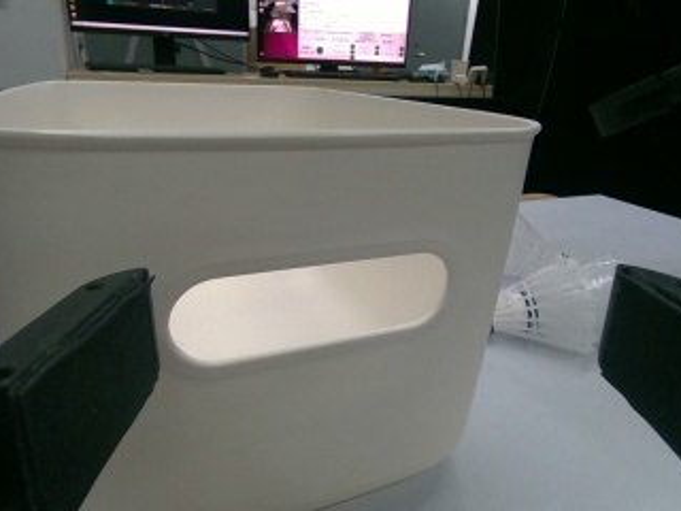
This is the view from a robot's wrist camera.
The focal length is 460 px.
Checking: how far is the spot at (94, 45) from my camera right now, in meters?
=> Around 1.873 m
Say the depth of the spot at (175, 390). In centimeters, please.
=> Around 12.5 cm
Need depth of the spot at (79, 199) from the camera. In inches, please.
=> Around 3.9 in
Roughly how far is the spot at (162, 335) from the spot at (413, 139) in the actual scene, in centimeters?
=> Around 8.4 cm
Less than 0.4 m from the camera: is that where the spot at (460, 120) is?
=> Yep
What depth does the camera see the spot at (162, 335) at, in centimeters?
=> Around 11.7 cm
